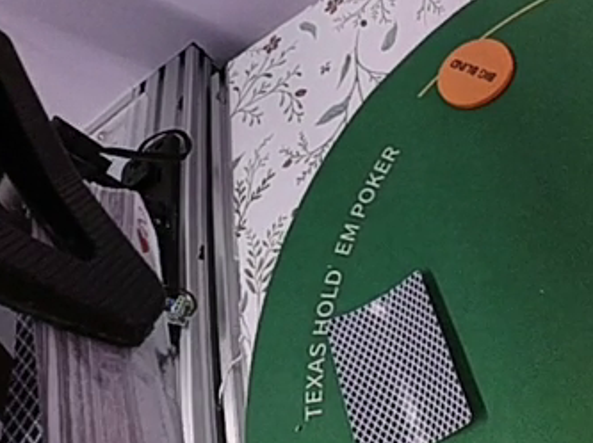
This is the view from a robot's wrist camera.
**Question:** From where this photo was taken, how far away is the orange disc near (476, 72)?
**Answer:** 35.1 centimeters.

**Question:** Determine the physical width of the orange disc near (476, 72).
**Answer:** 4.9 centimeters.

